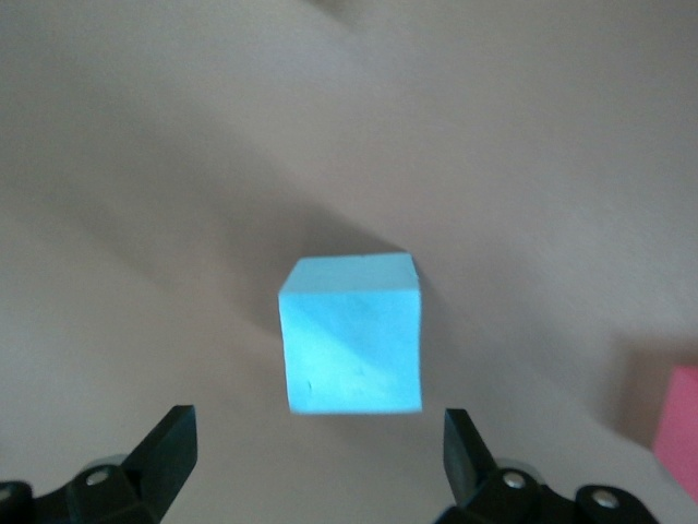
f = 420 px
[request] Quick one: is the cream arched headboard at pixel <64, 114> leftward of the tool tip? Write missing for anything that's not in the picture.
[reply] missing
[request] In camera terms, does the TCP go up or down to point at the pink-red cube at pixel <678, 440>? Write missing for anything that's not in the picture.
[reply] In this camera frame, the fingers aim at the pink-red cube at pixel <678, 440> once they move down.
